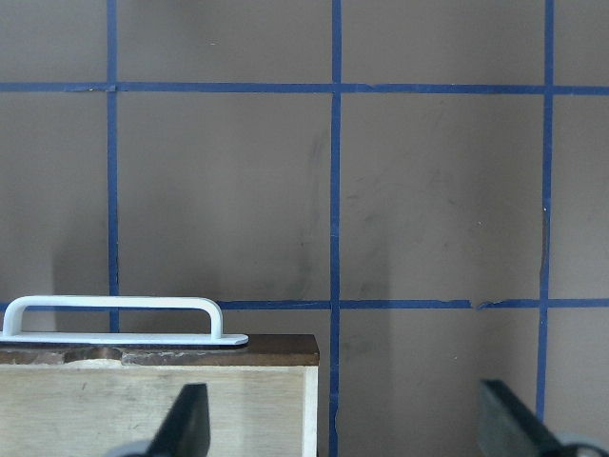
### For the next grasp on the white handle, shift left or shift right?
left

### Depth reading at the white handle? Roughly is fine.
34 centimetres

